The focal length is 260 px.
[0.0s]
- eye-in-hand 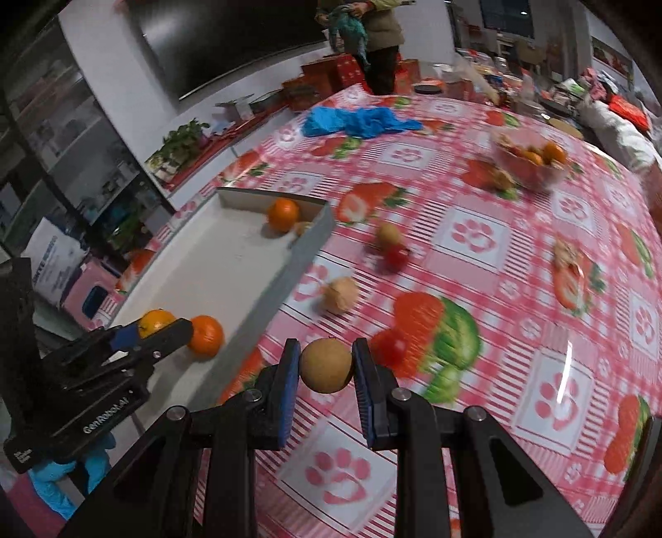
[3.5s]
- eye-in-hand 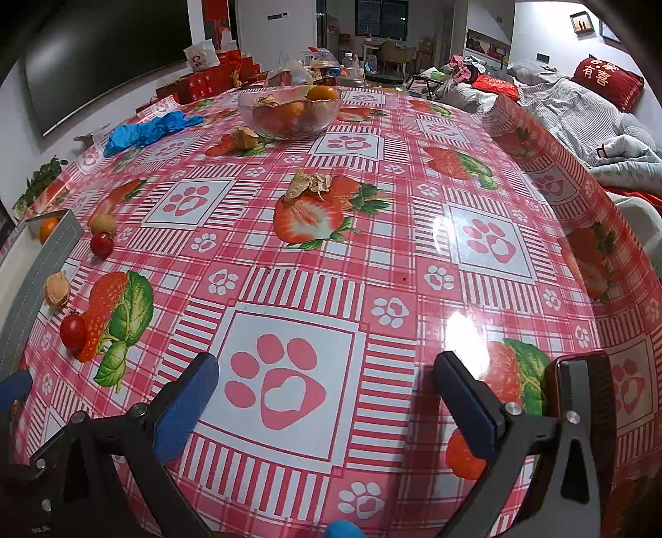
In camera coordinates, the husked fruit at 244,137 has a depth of twenty-three centimetres.
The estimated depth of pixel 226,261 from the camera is fifteen centimetres.
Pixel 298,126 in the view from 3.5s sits twenty-four centimetres from the camera.
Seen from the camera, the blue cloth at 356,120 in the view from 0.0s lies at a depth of forty centimetres.
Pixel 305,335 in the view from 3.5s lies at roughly twelve centimetres from the camera.
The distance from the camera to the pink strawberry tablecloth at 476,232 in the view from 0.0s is twenty-two centimetres.
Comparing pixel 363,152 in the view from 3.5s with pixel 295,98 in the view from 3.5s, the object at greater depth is pixel 295,98 in the view from 3.5s.
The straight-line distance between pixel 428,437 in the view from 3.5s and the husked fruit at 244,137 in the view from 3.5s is twenty-nine centimetres.
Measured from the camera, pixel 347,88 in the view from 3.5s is forty-one centimetres away.
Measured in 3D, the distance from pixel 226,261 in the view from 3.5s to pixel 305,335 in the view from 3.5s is seven centimetres.
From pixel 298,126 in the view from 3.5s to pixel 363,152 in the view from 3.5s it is eight centimetres.
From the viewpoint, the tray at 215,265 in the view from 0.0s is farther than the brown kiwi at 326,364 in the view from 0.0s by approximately nineteen centimetres.
